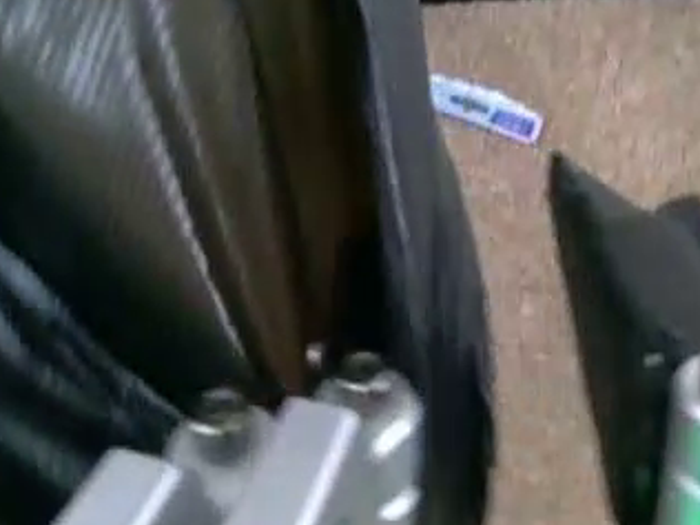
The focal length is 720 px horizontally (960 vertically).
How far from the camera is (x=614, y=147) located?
452 millimetres

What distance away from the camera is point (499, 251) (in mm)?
449

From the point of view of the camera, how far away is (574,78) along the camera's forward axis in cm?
48.8

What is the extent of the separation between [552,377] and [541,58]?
189 millimetres

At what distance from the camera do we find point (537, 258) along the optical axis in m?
0.440

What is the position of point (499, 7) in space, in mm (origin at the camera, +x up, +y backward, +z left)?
(146, -538, -115)

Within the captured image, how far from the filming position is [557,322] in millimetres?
418

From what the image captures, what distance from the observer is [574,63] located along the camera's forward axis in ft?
1.618

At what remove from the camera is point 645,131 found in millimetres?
451

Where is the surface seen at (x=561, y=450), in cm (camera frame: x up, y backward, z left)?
(-7.6, -38.7, -11.5)

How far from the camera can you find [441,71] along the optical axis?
522mm

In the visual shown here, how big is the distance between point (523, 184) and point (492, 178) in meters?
0.021

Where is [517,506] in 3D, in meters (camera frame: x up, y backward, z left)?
(-0.097, -0.382, -0.089)

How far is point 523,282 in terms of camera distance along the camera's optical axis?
1.427ft
